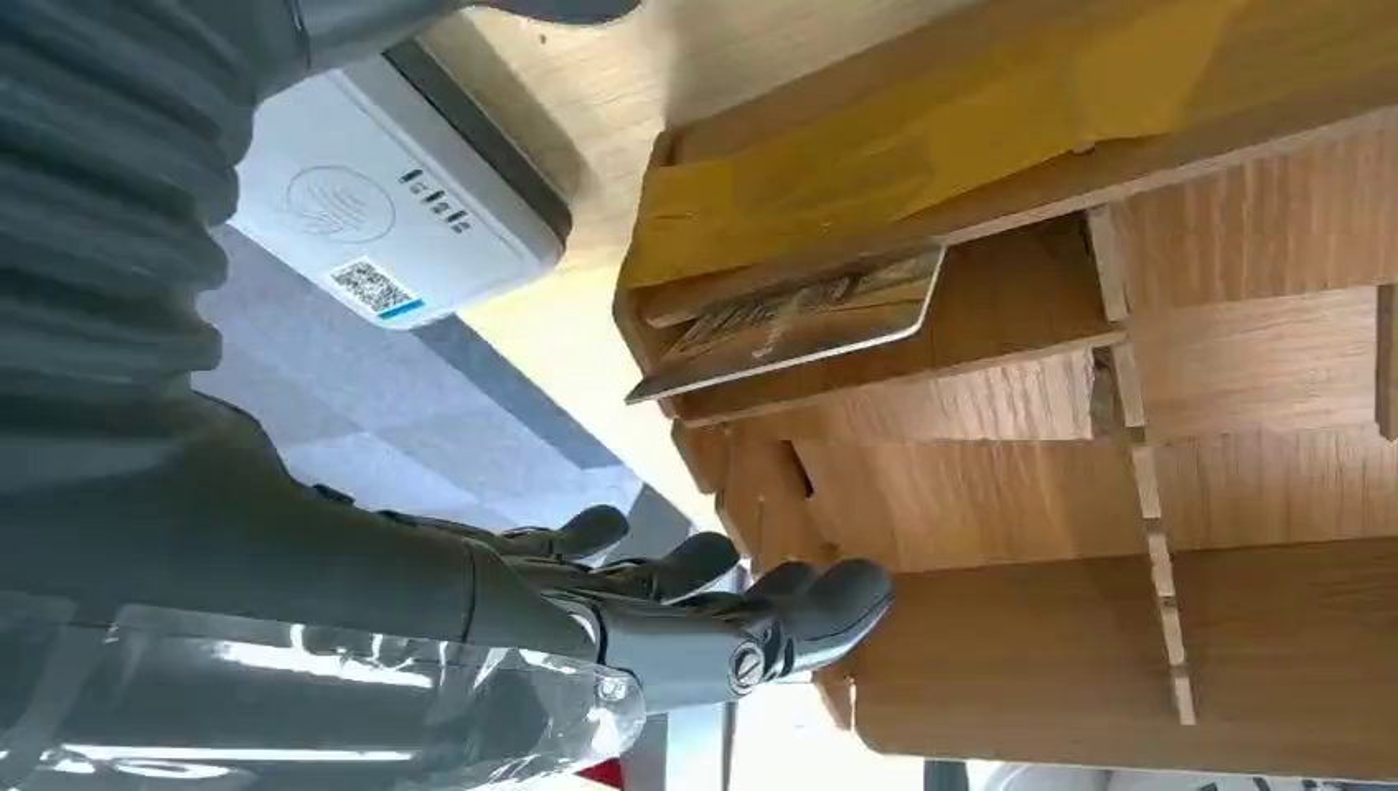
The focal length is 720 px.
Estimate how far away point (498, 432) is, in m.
2.038
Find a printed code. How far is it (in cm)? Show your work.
Pixel: (361, 279)
Edge pixels: (346, 267), (396, 307)
Span in pixels = √((396 − 346)² + (307 − 267)²) = 64 px
True span ≈ 2.0 cm
Distance = focal length × true span ÷ span in pixels = 720 × 2.0 ÷ 64 = 22.5 cm
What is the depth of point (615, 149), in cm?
21.2
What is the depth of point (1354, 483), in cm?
18.7
